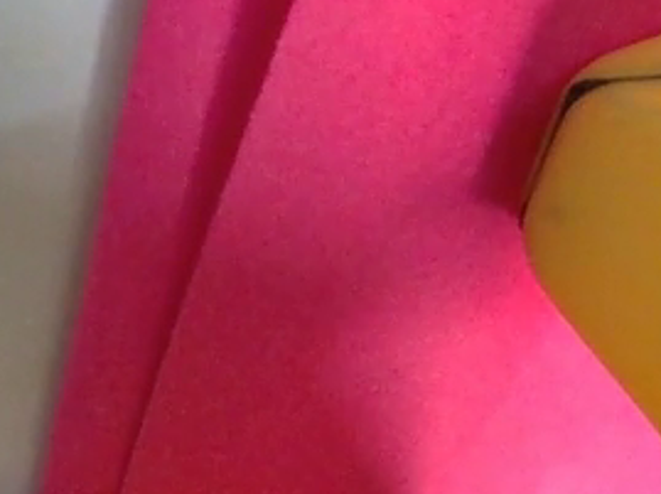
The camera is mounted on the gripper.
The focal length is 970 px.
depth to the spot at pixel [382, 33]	6.4 cm
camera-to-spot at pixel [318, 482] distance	8.0 cm
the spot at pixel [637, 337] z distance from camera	6.8 cm
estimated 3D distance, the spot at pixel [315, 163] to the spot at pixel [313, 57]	0.7 cm
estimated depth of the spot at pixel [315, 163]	6.6 cm
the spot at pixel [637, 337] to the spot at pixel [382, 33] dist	2.8 cm
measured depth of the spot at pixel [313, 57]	6.2 cm
